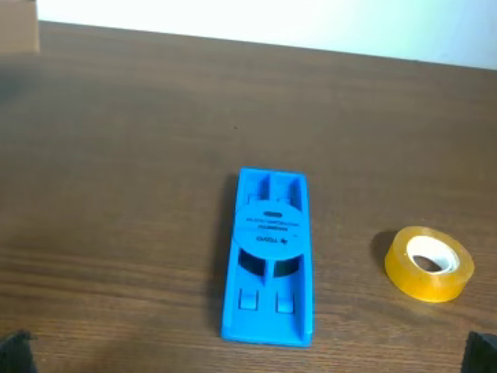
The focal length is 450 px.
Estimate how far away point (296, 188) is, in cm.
34.4
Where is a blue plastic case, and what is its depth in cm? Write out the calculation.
Location: (267, 294)
Endpoints: (230, 253), (311, 261)
Span in the image = √((311 − 230)² + (261 − 253)²) = 81 px
Actual span ≈ 5.2 cm
Distance = focal length × actual span / span in the image = 450 × 5.2 / 81 = 28.9 cm
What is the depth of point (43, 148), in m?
0.38
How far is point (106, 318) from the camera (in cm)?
26.0
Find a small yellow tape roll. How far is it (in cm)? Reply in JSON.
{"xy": [436, 287], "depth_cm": 29.0}
